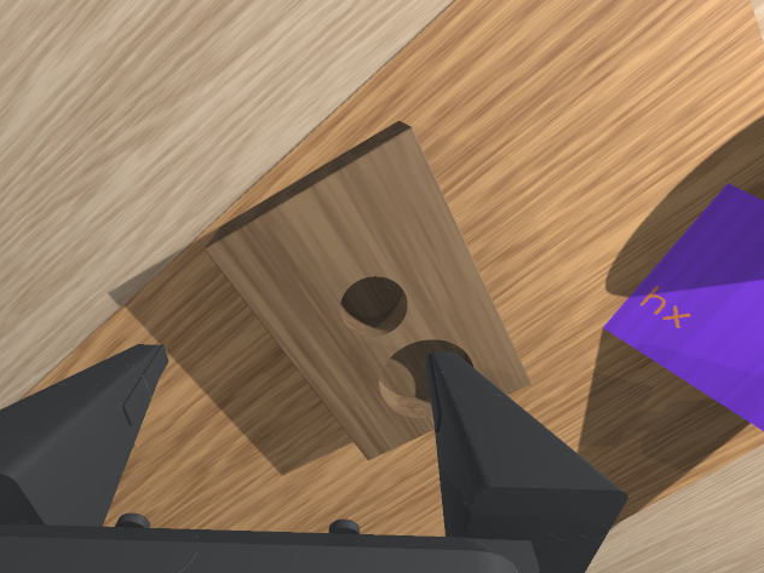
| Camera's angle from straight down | 26° |
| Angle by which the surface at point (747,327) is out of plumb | 57° |
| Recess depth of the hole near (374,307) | 1.6 centimeters |
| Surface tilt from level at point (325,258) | 0° |
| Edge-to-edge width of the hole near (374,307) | 2.6 centimeters |
